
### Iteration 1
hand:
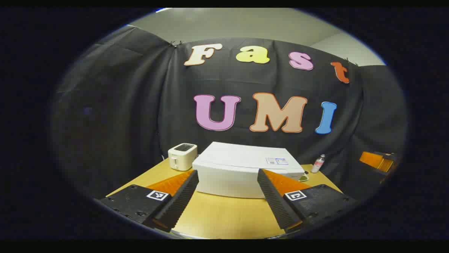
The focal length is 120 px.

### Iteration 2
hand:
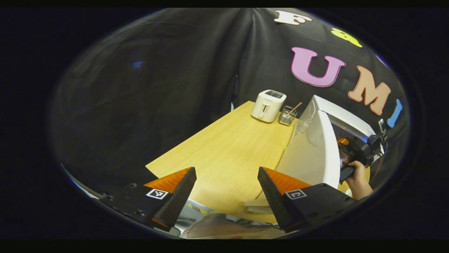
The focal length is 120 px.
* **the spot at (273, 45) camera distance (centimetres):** 51.1
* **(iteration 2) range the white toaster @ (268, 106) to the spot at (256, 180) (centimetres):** 36.5
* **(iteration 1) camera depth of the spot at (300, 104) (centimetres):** 63.1
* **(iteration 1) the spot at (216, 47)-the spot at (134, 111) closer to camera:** spot at (134, 111)
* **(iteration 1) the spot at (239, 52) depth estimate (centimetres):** 67.8
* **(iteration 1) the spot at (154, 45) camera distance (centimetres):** 58.4
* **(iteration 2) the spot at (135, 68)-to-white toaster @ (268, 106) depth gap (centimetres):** 23.9
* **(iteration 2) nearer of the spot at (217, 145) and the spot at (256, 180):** spot at (256, 180)
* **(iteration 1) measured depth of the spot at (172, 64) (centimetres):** 79.8
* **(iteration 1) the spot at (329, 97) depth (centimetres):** 54.0
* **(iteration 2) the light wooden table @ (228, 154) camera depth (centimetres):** 38.8
